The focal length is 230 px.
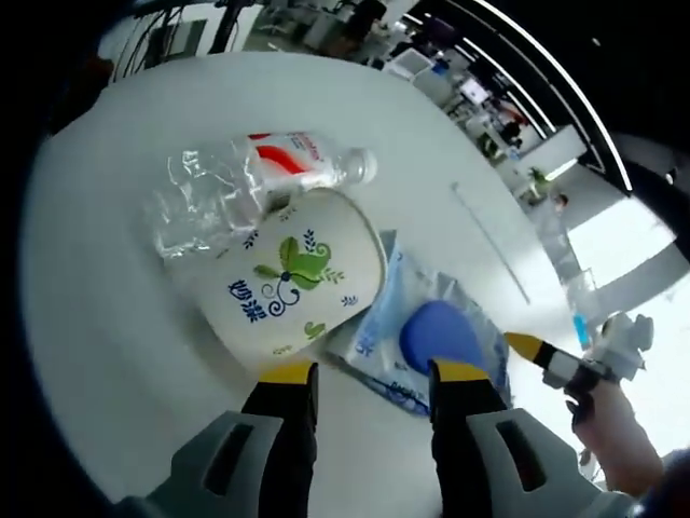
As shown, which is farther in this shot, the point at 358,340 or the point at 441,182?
the point at 441,182

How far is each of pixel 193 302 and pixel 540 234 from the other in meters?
1.72

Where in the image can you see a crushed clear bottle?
[248, 183]

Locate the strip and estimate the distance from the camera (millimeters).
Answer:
(490, 240), 375 millimeters

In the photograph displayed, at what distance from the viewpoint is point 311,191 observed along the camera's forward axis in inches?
4.35

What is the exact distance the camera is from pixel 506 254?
405mm

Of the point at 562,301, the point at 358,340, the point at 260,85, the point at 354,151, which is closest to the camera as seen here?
the point at 358,340

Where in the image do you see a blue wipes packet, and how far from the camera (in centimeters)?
[437,335], 18.0 centimeters

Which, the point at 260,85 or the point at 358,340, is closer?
the point at 358,340

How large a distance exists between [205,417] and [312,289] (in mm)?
97

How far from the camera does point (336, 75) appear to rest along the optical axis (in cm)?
34.9

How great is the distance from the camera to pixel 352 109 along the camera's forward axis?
29.8cm

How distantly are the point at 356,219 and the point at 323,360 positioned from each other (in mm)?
89

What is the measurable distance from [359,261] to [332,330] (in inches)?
2.55

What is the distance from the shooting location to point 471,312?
0.727 feet

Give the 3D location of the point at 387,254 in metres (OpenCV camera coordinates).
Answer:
(0.014, -0.008, 0.166)

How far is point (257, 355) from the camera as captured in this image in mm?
75

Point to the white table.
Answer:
[98, 303]

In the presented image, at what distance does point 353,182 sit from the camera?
18.2 centimetres

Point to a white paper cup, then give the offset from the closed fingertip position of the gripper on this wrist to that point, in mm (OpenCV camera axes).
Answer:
[291,286], offset (-26, -43, -42)

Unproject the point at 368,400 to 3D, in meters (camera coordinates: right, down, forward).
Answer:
(0.000, 0.092, 0.137)

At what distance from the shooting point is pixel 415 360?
0.16 meters
